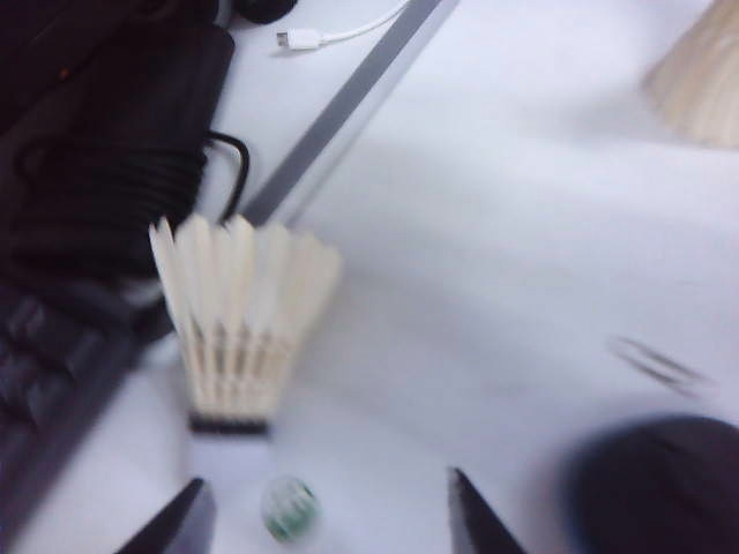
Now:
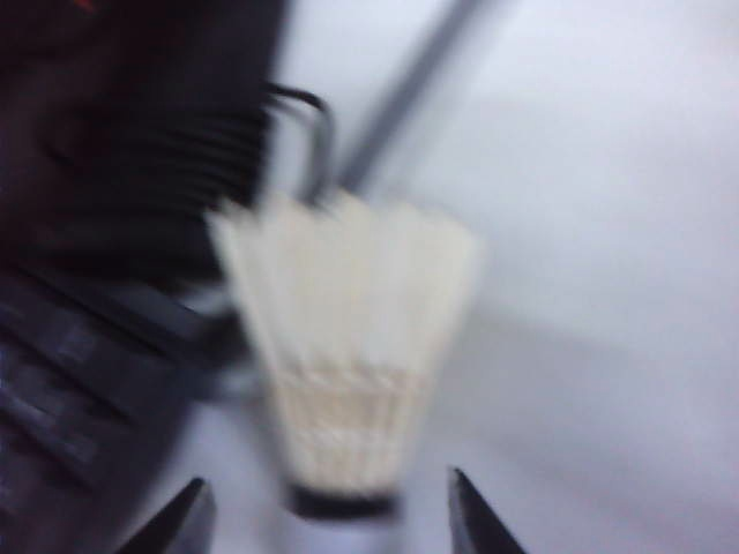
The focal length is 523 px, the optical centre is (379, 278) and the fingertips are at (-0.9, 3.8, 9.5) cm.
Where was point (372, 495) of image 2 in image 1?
[246, 421]
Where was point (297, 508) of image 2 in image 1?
[192, 430]
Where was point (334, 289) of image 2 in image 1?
[229, 279]
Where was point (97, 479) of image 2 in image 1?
[46, 420]
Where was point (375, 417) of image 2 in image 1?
[252, 367]
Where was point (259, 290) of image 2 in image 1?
[176, 278]
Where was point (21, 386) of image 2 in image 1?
out of view
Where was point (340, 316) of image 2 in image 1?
[231, 298]
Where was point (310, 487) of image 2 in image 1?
[202, 415]
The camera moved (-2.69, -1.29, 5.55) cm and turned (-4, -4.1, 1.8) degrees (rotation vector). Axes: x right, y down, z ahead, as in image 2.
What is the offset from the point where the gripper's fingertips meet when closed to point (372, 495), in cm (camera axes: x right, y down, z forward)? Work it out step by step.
Match in image 1: (246, 421)
Lens distortion: small
Without the rotation = (246, 421) rotated by (4, 4.1, -1.8) degrees = (291, 384)
Disparity in y = 384 - 495 = -111 px
Pixels from centre = 384 - 278 = 106 px
Depth = (focal length · move down - pixels from centre · move ahead) / disparity = (523 · (-1.29) - 106 · 5.55) / (-111) = (-674.67 - 588.3) / (-111) = -1262.97 / (-111) = 11.4 cm
Right of the camera = (x - centre x) · depth / focal length = (372 - 379) · 11.4 / 523 = -0.2 cm
Down from the camera = (y - centre y) · depth / focal length = (495 - 278) · 11.4 / 523 = 4.7 cm
From the fingertips = (right, down, depth) - fingertips = (-0.2, 4.7, 11.4) - (-0.9, 3.8, 9.5) = (0.7, 0.9, 1.9) cm
Between the fingers? maybe
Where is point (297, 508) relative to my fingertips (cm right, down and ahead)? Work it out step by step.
Match in image 1: (192, 430)
Lens distortion: small
Without the rotation = (192, 430) rotated by (4, 4.1, -1.8) degrees = (240, 393)
Disparity in y = 393 - 508 = -115 px
Pixels from centre = 393 - 278 = 115 px
Depth = (focal length · move down - pixels from centre · move ahead) / disparity = (523 · (-1.29) - 115 · 5.55) / (-115) = (-674.67 - 638.25) / (-115) = -1312.92 / (-115) = 11.4 cm
Right of the camera = (x - centre x) · depth / focal length = (297 - 379) · 11.4 / 523 = -1.8 cm
Down from the camera = (y - centre y) · depth / focal length = (508 - 278) · 11.4 / 523 = 5.0 cm
From the fingertips = (right, down, depth) - fingertips = (-1.8, 5.0, 11.4) - (-0.9, 3.8, 9.5) = (-0.9, 1.2, 1.9) cm
Between the fingers? no
